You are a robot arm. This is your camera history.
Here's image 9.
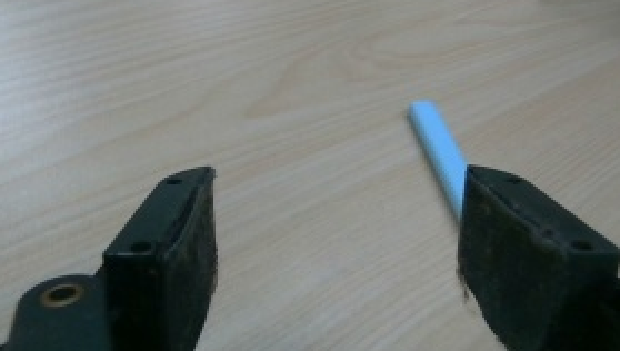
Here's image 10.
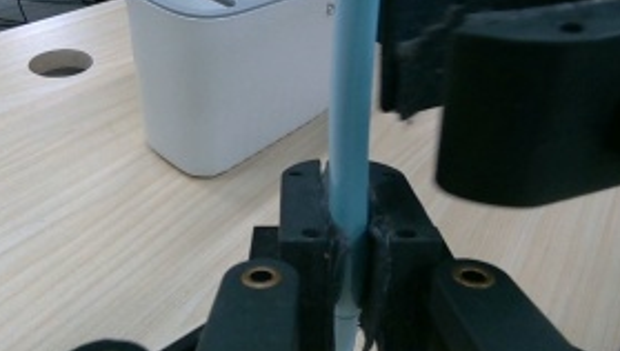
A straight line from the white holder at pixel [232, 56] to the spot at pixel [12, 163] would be 160 mm long.
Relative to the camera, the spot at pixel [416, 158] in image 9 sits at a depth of 193 mm.
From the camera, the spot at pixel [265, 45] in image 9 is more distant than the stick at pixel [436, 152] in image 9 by 47 mm.
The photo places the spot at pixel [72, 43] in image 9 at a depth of 212 mm.
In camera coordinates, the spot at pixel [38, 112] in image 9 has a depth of 177 mm.
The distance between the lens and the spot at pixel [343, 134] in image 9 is 196 mm.
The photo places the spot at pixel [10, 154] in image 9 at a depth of 161 mm.
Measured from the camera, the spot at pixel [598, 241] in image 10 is 314 mm away.
